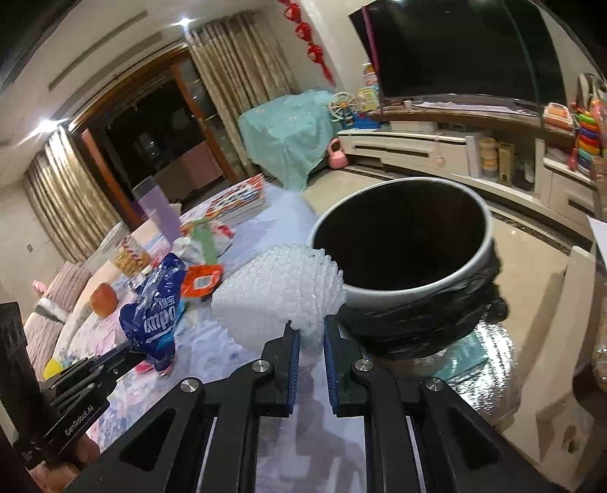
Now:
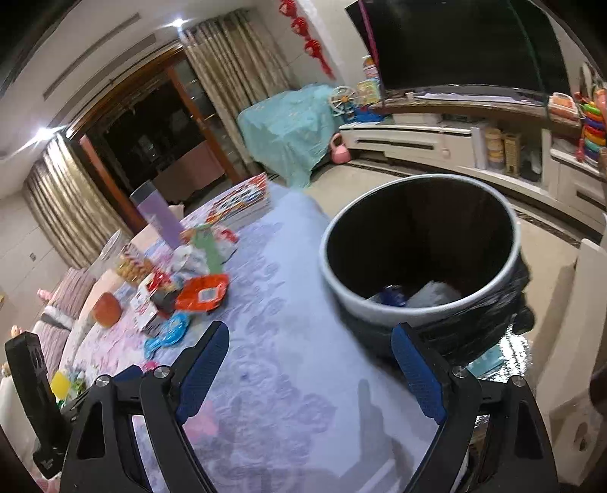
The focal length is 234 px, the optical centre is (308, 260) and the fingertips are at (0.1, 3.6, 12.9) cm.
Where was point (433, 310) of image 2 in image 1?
[402, 292]
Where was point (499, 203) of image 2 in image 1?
[476, 204]
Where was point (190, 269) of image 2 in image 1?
[188, 259]
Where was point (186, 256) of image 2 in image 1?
[185, 246]
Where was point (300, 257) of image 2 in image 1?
[290, 249]
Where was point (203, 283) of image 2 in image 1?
[199, 271]
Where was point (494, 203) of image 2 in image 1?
[472, 204]
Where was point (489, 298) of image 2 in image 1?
[457, 283]
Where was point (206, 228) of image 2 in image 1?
[205, 221]
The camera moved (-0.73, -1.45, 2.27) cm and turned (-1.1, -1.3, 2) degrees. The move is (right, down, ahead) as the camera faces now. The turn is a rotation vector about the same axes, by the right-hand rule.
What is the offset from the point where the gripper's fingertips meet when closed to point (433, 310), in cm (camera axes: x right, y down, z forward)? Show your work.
In image 1: (402, 292)
Lens distortion: too large to triangulate
Depth by eye ≈ 13.1 cm
Right of the camera ≈ 8.0 cm
Down from the camera ≈ 3.2 cm
From the fingertips = (right, down, depth) − fingertips = (8.0, 3.2, 13.1) − (0.1, 3.6, 12.9) = (7.9, -0.4, 0.2) cm
Would the fingertips close on that exact spot? no
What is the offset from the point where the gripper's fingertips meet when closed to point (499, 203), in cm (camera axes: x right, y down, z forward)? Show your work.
In image 1: (476, 204)
Lens distortion: too large to triangulate
Depth by eye ≈ 16.6 cm
Right of the camera ≈ 18.6 cm
Down from the camera ≈ -5.6 cm
From the fingertips = (right, down, depth) − fingertips = (18.6, -5.6, 16.6) − (0.1, 3.6, 12.9) = (18.5, -9.2, 3.7) cm
Would the fingertips close on that exact spot? no
